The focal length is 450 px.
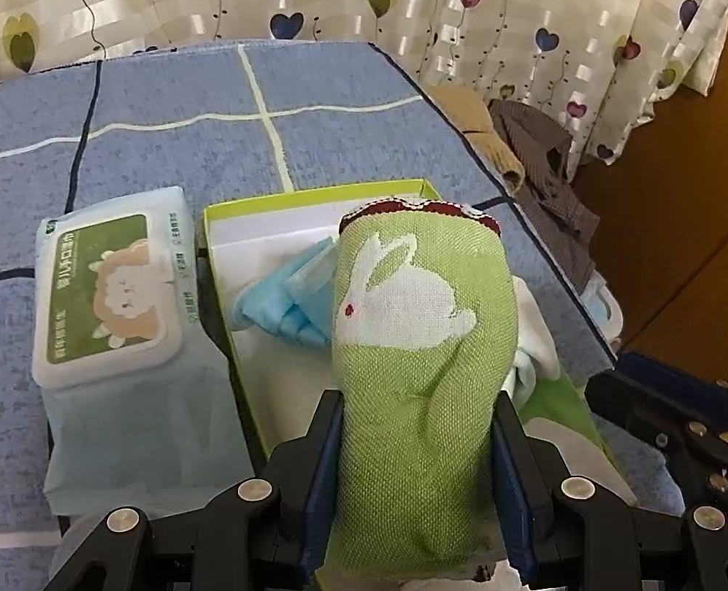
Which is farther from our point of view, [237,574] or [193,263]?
[193,263]

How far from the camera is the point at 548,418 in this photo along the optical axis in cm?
20.1

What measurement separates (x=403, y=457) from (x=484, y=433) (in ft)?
0.067

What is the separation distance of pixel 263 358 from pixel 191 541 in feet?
0.449

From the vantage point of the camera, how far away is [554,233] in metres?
0.696

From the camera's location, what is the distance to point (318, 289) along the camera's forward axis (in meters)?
0.197

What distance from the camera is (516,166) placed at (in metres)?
0.497

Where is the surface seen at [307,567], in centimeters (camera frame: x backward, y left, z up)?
(-7.0, 1.1, -4.9)

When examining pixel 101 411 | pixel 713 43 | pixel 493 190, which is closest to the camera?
pixel 101 411

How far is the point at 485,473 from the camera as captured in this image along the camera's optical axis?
0.100 m

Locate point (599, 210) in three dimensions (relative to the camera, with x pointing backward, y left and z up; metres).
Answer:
(-0.946, -0.555, 0.203)

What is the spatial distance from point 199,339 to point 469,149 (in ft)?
0.976

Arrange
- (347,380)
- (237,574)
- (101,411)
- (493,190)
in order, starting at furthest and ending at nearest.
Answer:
(493,190) → (101,411) → (347,380) → (237,574)

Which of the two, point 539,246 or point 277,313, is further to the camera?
point 539,246

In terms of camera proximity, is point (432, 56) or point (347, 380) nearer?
point (347, 380)

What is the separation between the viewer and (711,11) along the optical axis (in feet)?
1.655

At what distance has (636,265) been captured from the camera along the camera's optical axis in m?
0.893

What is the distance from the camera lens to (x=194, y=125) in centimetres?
34.6

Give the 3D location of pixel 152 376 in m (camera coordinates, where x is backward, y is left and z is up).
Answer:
(-0.146, 0.076, -0.029)

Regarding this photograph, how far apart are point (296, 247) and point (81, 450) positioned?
18.1 centimetres

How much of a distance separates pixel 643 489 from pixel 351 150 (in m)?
0.330

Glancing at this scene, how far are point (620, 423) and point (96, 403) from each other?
19.1 cm

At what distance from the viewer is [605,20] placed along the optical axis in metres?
0.600
